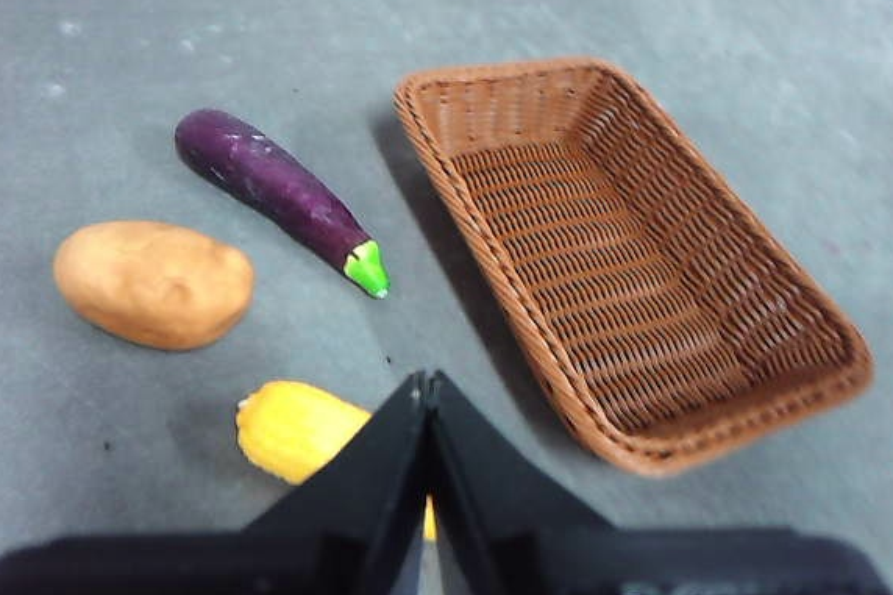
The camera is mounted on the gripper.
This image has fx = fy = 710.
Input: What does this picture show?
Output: A dark gripper reaches over a grey surface holding an eggplant, a potato-like object, a yellow item partly hidden by the gripper, and an empty brown woven basket.
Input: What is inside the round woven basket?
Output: The basket is rectangular rather than round, and it's empty.
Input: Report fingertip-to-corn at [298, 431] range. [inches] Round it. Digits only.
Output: 8
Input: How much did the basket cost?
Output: Can't tell from the photo.
